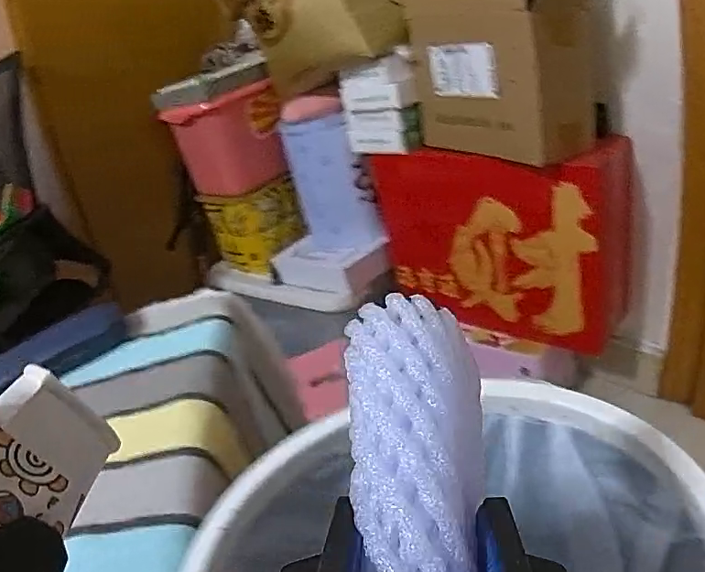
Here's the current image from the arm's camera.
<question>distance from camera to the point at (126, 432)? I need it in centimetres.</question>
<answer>Close to 33.0 centimetres.</answer>
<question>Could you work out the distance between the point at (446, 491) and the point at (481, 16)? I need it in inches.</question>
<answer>Best guess: 26.9 inches.</answer>
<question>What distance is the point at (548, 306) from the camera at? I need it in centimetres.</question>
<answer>It's 81.7 centimetres away.</answer>
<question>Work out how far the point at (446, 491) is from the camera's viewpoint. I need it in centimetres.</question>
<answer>It's roughly 9.7 centimetres from the lens.</answer>
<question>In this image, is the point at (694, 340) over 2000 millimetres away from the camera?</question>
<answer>No</answer>
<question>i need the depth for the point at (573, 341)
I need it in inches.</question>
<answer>It's roughly 32.1 inches from the lens.</answer>
